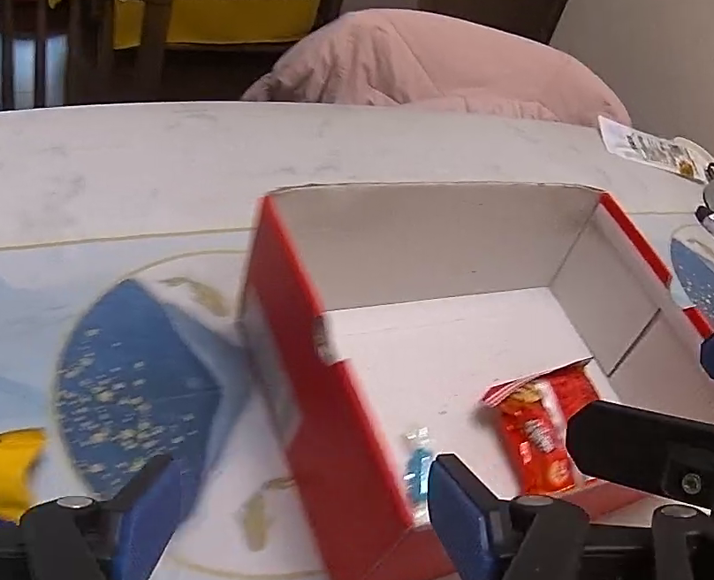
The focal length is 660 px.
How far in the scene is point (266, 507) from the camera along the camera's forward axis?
1.158 ft

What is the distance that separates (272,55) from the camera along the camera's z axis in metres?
2.170

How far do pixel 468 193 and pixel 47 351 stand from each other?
294 millimetres

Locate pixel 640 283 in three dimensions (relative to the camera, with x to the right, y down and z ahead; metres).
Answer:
(0.212, -0.006, 0.462)

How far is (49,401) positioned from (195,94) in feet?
5.794

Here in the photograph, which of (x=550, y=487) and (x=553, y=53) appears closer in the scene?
(x=550, y=487)

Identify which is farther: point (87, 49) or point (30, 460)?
point (87, 49)

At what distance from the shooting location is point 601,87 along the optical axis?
0.884m

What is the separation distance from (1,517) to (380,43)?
0.755 metres

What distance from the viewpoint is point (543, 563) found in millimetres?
81

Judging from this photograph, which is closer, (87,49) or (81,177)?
(81,177)

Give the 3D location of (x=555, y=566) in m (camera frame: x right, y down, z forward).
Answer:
(0.027, 0.036, 0.080)

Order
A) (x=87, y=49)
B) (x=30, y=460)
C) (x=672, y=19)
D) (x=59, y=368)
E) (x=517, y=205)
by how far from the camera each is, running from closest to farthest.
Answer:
1. (x=30, y=460)
2. (x=59, y=368)
3. (x=517, y=205)
4. (x=672, y=19)
5. (x=87, y=49)

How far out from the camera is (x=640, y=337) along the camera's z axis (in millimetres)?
467

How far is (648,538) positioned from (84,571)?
0.265 ft

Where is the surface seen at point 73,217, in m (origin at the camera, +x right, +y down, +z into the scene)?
(-0.213, -0.057, 0.468)

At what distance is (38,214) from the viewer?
458 millimetres

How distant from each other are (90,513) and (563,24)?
1.413 meters

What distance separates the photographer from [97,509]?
0.094m

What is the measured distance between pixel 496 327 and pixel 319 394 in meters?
0.224

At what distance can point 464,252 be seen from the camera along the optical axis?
48.2 cm

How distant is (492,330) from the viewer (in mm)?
502

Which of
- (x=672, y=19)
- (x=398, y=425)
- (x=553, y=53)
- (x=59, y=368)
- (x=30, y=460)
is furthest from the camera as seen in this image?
(x=672, y=19)
